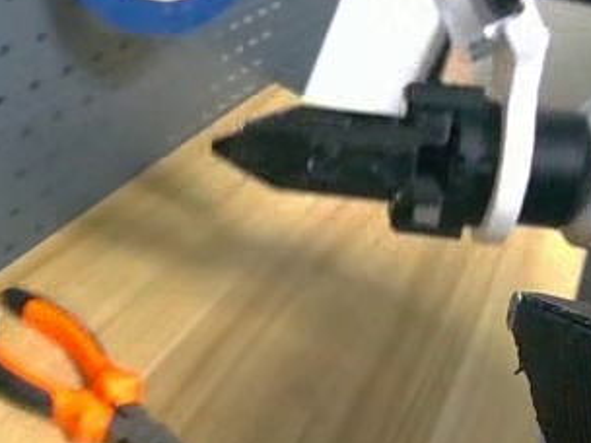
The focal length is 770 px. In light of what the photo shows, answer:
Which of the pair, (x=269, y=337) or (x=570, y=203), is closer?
(x=570, y=203)

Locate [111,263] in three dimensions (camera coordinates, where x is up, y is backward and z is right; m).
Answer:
(-0.023, -0.414, -0.102)

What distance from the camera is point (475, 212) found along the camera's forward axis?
0.345m

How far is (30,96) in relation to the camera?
0.357 m

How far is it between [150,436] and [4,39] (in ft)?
0.605

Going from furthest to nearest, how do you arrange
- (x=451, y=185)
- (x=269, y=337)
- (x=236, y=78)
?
(x=236, y=78) > (x=269, y=337) > (x=451, y=185)

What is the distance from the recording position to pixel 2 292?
36.7 cm

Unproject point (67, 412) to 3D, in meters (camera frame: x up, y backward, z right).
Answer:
(-0.085, -0.323, -0.100)

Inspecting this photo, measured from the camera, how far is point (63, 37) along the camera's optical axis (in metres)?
0.354

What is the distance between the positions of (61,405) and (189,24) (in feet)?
0.639

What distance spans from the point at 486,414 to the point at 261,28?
1.052 ft

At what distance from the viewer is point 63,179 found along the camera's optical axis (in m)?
0.429

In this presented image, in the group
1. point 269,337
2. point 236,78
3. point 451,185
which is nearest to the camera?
point 451,185

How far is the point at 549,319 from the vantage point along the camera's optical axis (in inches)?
4.02

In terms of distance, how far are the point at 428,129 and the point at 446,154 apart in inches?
0.53

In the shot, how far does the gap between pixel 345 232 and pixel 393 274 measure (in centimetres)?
4.3

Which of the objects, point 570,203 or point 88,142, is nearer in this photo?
point 570,203

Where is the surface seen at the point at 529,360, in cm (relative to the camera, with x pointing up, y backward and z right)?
(-1.9, -10.8, 3.1)

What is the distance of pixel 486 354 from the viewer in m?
0.464

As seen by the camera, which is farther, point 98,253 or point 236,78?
point 236,78

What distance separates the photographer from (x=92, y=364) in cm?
34.8

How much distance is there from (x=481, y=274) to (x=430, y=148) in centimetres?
21.2

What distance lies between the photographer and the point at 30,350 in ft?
1.140
